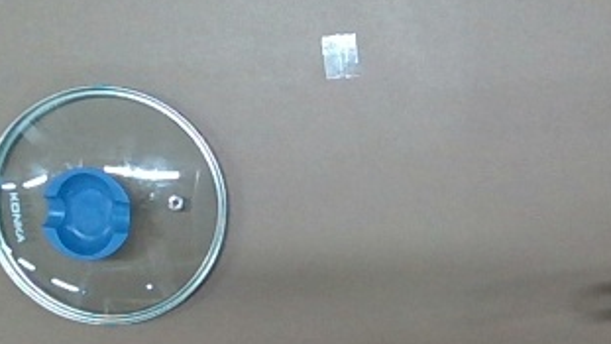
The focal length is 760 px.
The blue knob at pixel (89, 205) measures 5 centimetres across.
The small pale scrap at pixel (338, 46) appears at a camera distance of 54 centimetres.
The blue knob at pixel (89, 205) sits 50 centimetres from the camera.
